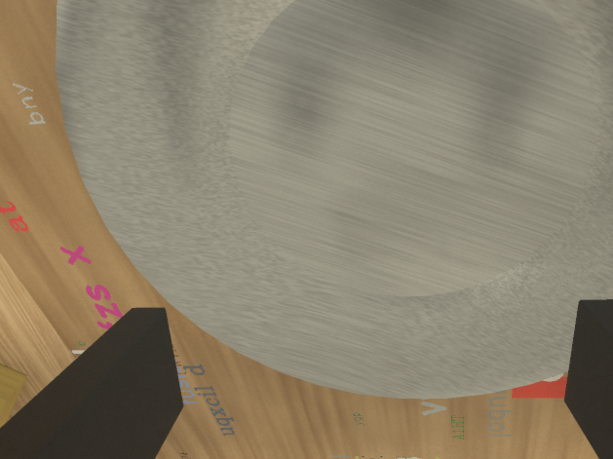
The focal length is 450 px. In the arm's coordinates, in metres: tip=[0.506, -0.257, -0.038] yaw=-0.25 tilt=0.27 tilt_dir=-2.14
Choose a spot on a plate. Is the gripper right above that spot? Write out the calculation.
Plate: at (420, 166)
Where the gripper would land: (385, 205)
Offset right in the picture ≈ 0.009 m
Offset up in the picture ≈ 0.013 m
Picture right, in the arm's axes = (cos(yaw), sin(yaw)) = (cos(-0.25), sin(-0.25)) = (0.969, -0.247)
Picture up, in the arm's axes = (-sin(yaw), cos(yaw)) = (0.247, 0.969)
Move = offset right × picture right + offset up × picture up = 0.009 × (0.969, -0.247) + 0.013 × (0.247, 0.969) = (0.012, 0.010) m
Goal = tip + move = (0.506, -0.257) + (0.012, 0.010) = (0.518, -0.247) m
Distance to move = √(0.012² + 0.010²) = 0.016 m
Lined up (within 0.02 m)? 0.016 < 0.02, so yes
